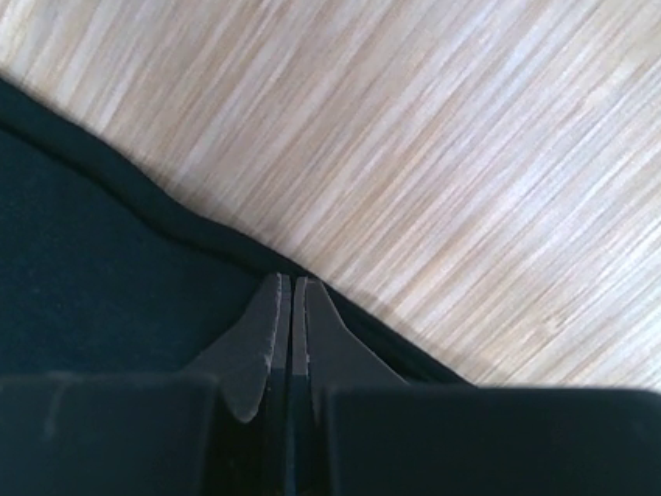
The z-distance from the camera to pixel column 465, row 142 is 14 cm.
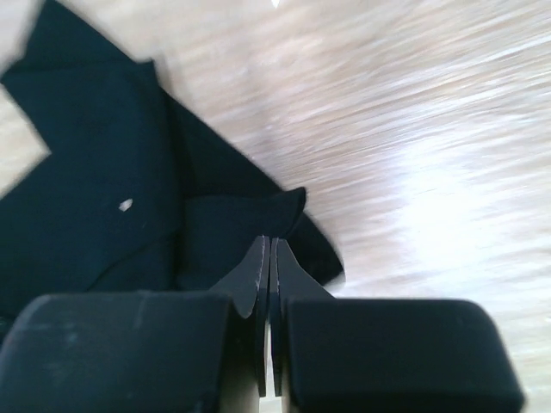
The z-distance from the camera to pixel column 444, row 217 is 22 cm.
